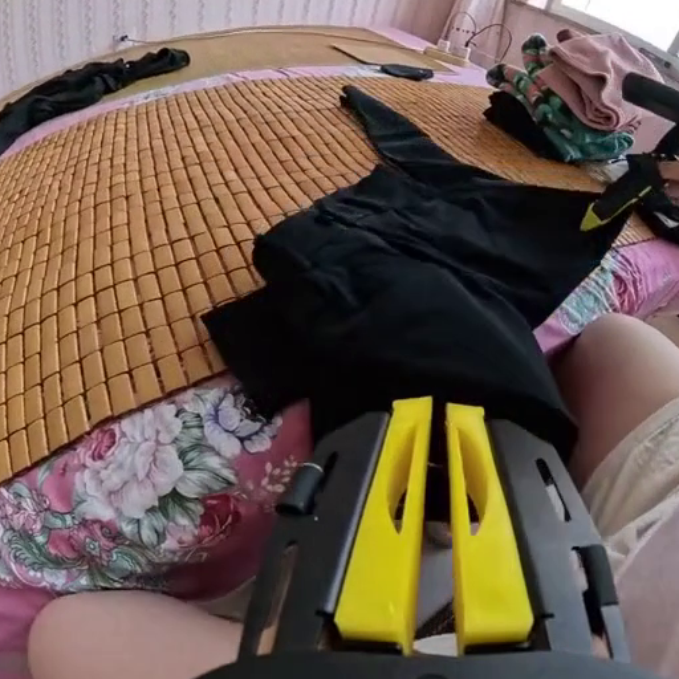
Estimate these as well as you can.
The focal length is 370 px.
the spot at pixel column 548, row 338 or the spot at pixel column 149, row 369 farther away	the spot at pixel column 548, row 338
the spot at pixel column 609, row 163 range from camera	76 cm
the spot at pixel column 141, row 532 distance to camera	27 cm
distance between the spot at pixel column 609, row 163 and the spot at pixel column 368, row 569	110 cm
dist the spot at pixel column 149, row 369 to the spot at pixel column 218, row 279	13 cm
the spot at pixel column 218, row 279 distance to camera	41 cm
